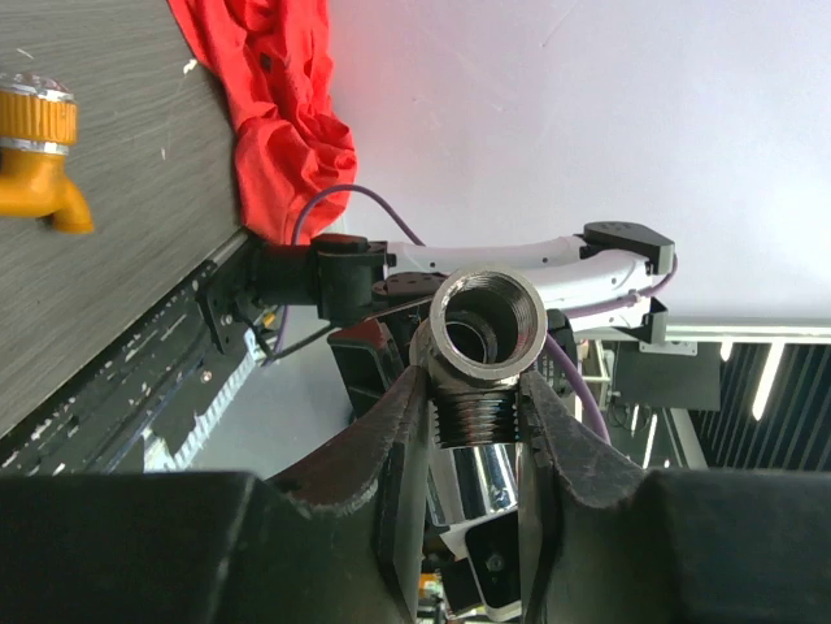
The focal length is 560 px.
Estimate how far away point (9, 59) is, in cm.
29.7
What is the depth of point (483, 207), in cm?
84.0
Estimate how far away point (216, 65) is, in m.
0.481
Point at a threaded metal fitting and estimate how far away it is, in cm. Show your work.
Location: (478, 341)
Edge pixels: (447, 448), (499, 268)
Size in the image = sqrt((499 - 447)**2 + (448 - 268)**2) = 187 px
Real size ~ 4.5 cm
Depth = focal length * real size / size in the image = 560 * 4.5 / 187 = 13.5 cm
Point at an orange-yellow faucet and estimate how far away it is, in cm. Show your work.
Location: (30, 111)
Edge pixels: (9, 74), (9, 216)
Size in the image = 216 - 74 = 142 px
Real size ~ 6.8 cm
Depth = focal length * real size / size in the image = 560 * 6.8 / 142 = 26.8 cm
